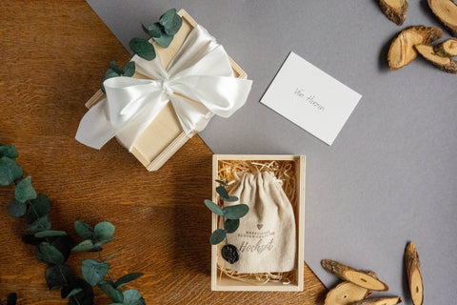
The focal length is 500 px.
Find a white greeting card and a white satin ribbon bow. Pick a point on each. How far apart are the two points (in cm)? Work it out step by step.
White greeting card: at (310, 98), depth ≈ 59.8 cm
White satin ribbon bow: at (155, 92), depth ≈ 53.1 cm
Gap in the image plane ≈ 17.6 cm
Depth gap = 59.8 − 53.1 = 6.7 cm
Distance = √(gap in the image plane² + depth gap²) = √(17.6² + 6.7²) = 18.8 cm
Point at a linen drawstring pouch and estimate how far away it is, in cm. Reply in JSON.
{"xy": [263, 227], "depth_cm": 55.1}
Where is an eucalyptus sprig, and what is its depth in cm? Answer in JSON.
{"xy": [227, 220], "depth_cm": 53.6}
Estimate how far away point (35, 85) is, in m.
0.60
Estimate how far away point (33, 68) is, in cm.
59.9
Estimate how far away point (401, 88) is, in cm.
60.0
